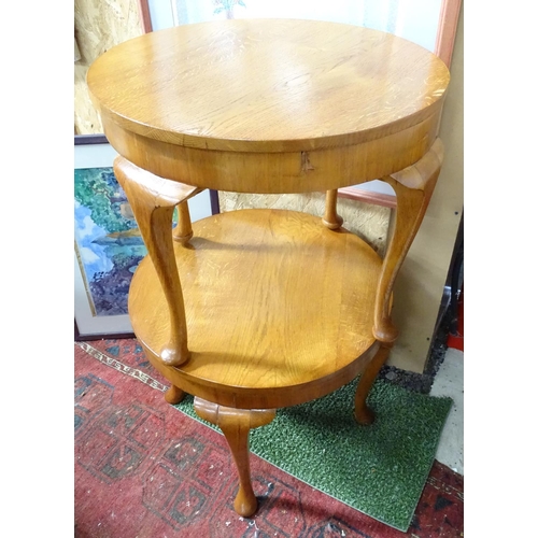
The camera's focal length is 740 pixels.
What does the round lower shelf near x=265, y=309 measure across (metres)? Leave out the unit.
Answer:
0.518
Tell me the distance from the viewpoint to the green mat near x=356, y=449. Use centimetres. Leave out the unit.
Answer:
175.6
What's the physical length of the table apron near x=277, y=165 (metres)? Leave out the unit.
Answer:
0.496
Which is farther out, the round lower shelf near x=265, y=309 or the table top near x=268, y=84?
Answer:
round lower shelf
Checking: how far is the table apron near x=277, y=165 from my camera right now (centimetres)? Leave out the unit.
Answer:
117.9
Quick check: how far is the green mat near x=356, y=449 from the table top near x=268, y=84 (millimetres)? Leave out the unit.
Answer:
907
